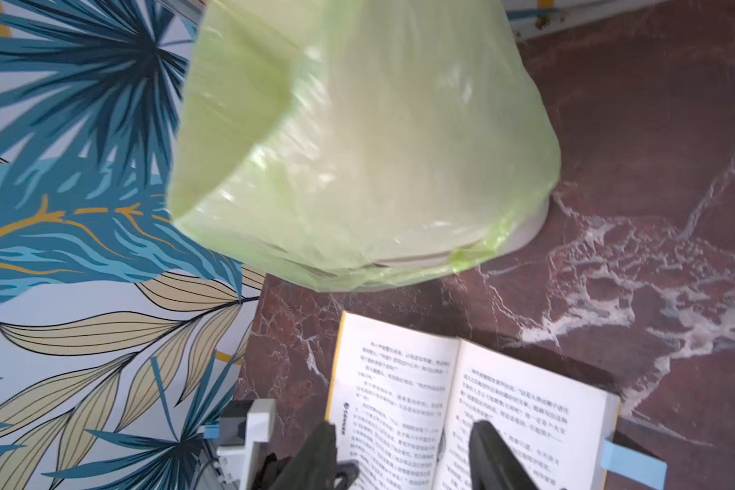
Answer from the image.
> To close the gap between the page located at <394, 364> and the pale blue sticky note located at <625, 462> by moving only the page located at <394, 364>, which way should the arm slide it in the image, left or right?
Right
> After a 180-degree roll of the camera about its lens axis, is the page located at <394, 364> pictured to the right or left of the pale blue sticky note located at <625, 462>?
Right
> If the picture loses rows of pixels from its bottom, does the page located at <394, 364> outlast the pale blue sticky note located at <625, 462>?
Yes
